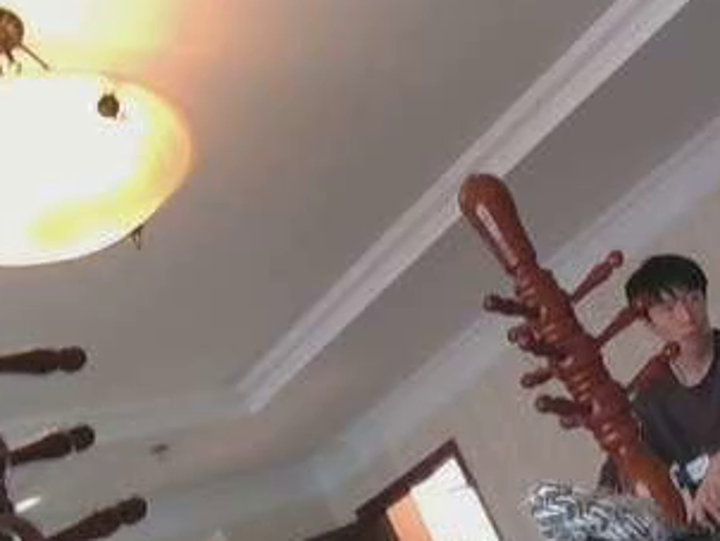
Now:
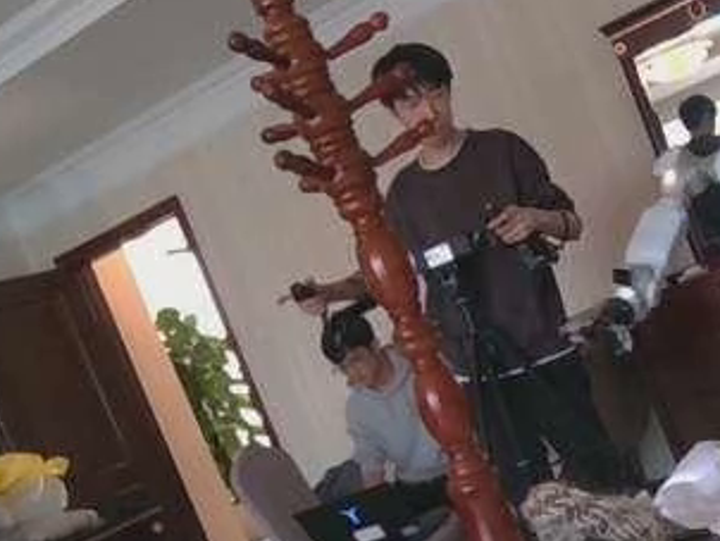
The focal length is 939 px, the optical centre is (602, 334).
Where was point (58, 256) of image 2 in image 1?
[359, 507]
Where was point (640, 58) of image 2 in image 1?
out of view
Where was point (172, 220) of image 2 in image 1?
[452, 460]
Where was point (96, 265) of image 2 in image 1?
[391, 512]
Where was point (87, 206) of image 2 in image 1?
[380, 458]
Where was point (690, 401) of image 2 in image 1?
out of view
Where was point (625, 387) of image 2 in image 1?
out of view
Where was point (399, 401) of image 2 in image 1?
out of view
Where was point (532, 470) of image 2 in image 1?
out of view
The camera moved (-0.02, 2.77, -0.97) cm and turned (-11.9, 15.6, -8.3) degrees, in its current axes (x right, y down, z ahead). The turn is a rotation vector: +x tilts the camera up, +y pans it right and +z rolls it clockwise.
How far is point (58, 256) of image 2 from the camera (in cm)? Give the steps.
In image 1: (359, 507)
Lens distortion: small
Without the rotation = (359, 507) rotated by (11.9, -15.6, 8.3) degrees = (52, 258)
Disparity in x = 52 - 58 = -6 px, too small to triangulate
Depth by eye ≈ 497.4 cm
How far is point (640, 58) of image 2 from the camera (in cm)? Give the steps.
In image 1: out of view, so can't triangulate
Depth by eye ≈ 363.2 cm
